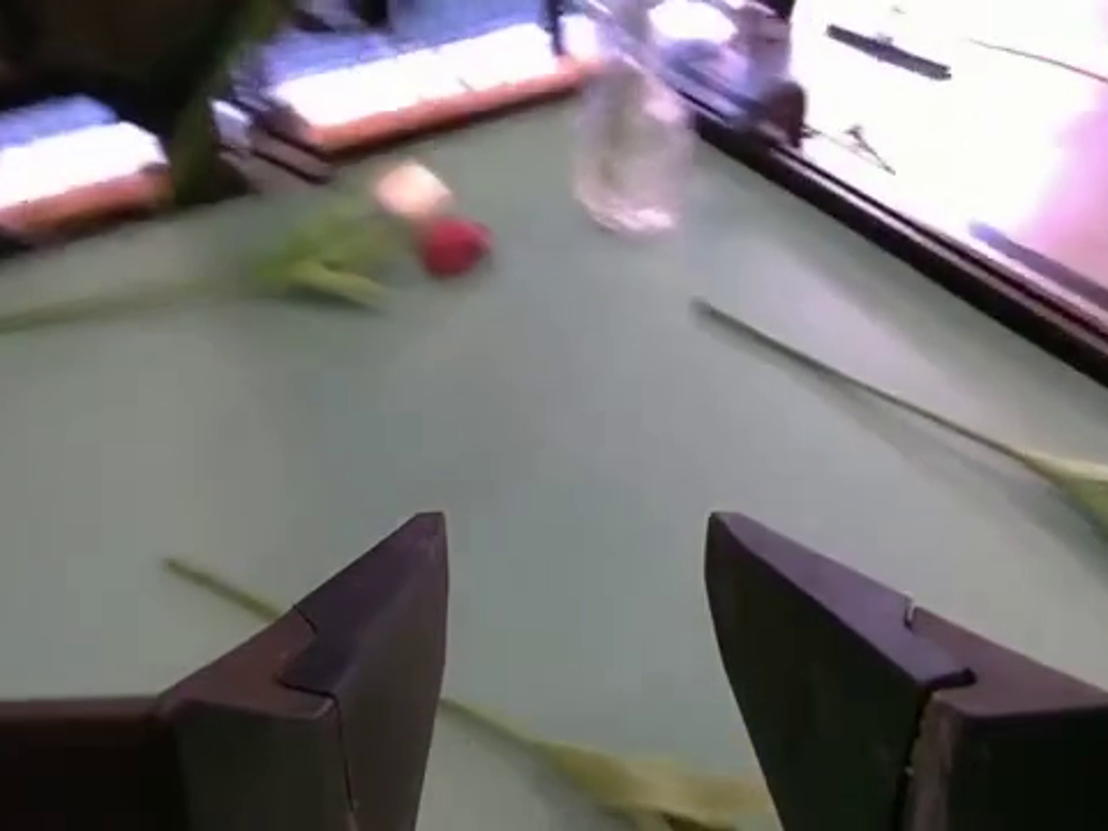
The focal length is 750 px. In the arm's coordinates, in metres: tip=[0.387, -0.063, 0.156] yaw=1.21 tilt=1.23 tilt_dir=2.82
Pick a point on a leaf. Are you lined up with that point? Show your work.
Leaf: pixel (663, 792)
Spot straight below the gripper: below the picture
Offset right in the picture ~ 0.013 m
Offset up in the picture ~ 0.025 m
Picture right, in the arm's axes = (cos(yaw), sin(yaw)) = (cos(1.21), sin(1.21)) = (0.353, 0.936)
Picture up, in the arm's axes = (-sin(yaw), cos(yaw)) = (-0.936, 0.353)
Move = offset right * picture right + offset up * picture up = 0.013 * (0.353, 0.936) + 0.025 * (-0.936, 0.353) = (-0.019, 0.021) m
New position = tip + move = (0.387, -0.063) + (-0.019, 0.021) = (0.368, -0.042) m
Distance to move = sqrt((-0.019)**2 + 0.021**2) = 0.028 m
Lined up (within 0.02 m)? 0.028 >= 0.02, so no
